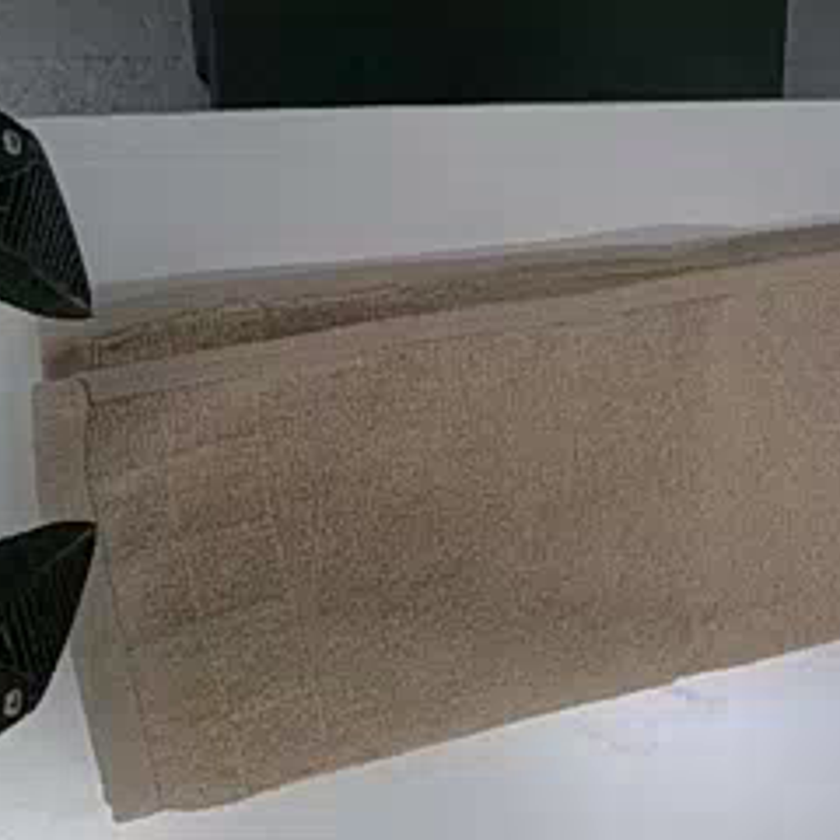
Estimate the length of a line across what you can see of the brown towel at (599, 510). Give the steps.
True size ≈ 16.9 cm
Opposite edges: (545, 248), (637, 687)
Size in the image = sqrt((637 - 545)^2 + (687 - 248)^2) = 449 px
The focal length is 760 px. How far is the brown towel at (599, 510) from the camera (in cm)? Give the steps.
Depth = focal length * true size / size in the image = 760 * 16.9 / 449 = 28.6 cm
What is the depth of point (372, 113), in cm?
24.0
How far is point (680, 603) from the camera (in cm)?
29.1
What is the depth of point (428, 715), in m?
0.269
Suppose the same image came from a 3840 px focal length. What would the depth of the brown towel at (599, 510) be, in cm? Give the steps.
Depth = focal length * true size / size in the image = 3840 * 16.9 / 449 = 144.5 cm
